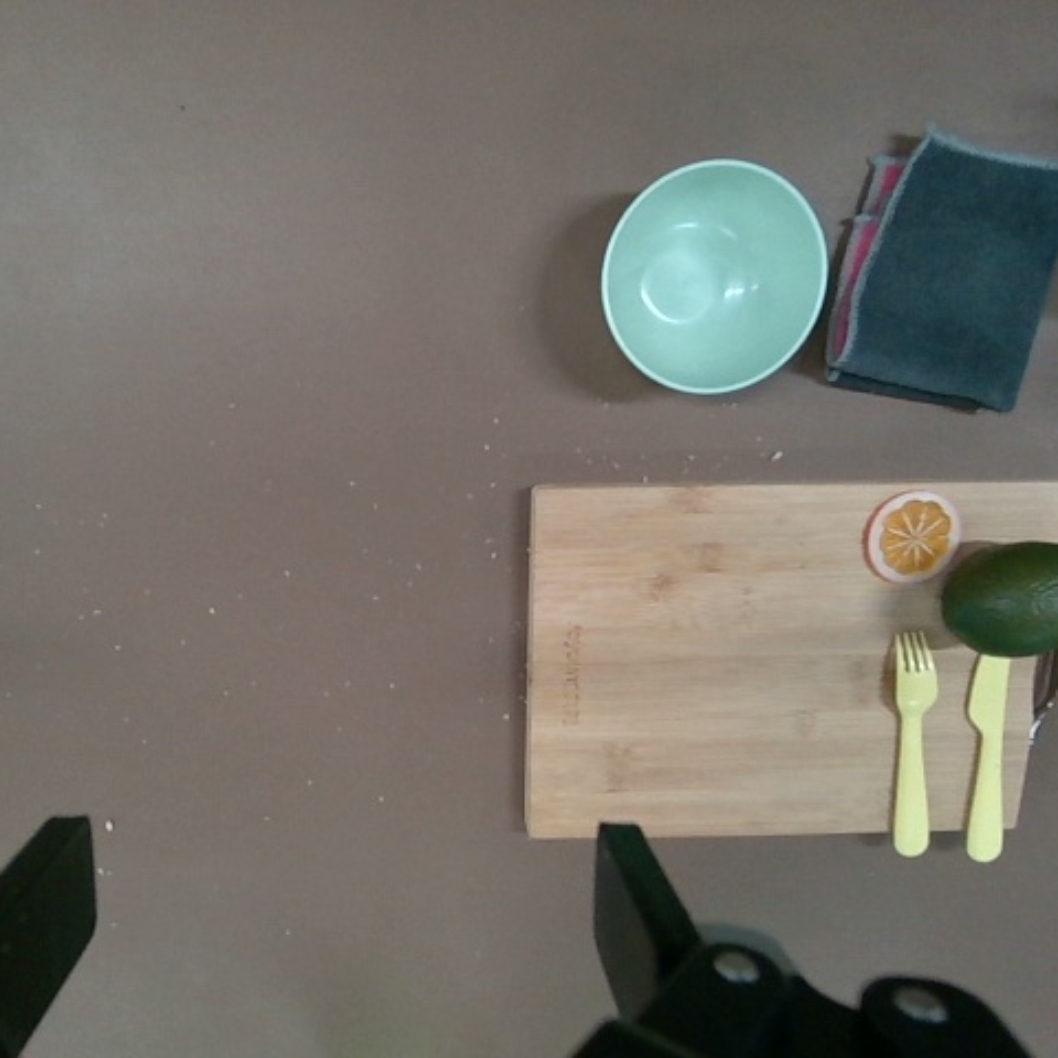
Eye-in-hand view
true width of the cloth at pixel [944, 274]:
120 millimeters
